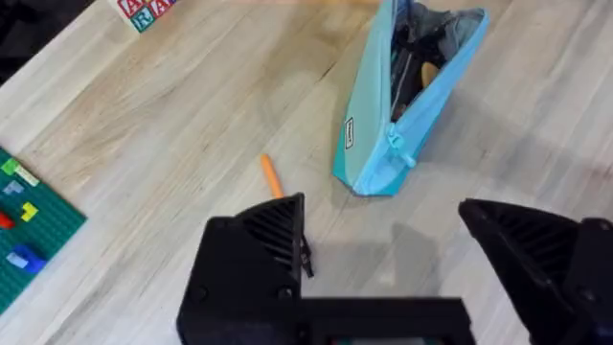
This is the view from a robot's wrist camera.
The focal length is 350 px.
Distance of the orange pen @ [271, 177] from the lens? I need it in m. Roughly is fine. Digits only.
0.40

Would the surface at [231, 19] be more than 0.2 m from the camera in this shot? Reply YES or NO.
YES

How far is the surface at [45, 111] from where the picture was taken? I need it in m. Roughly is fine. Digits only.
0.43

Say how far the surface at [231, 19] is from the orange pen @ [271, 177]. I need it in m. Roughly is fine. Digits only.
0.23

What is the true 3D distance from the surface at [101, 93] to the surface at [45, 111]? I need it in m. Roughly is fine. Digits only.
0.07

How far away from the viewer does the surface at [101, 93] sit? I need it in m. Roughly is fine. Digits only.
0.43

